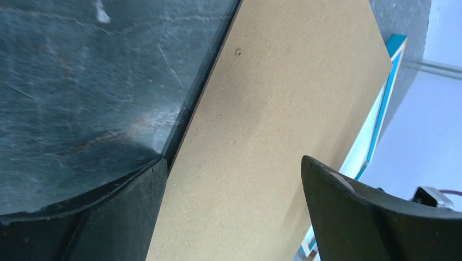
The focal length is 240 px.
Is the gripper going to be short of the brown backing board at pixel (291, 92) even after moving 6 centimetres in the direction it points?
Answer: Yes
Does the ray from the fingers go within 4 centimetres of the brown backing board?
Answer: No
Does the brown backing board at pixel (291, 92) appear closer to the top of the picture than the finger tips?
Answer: Yes
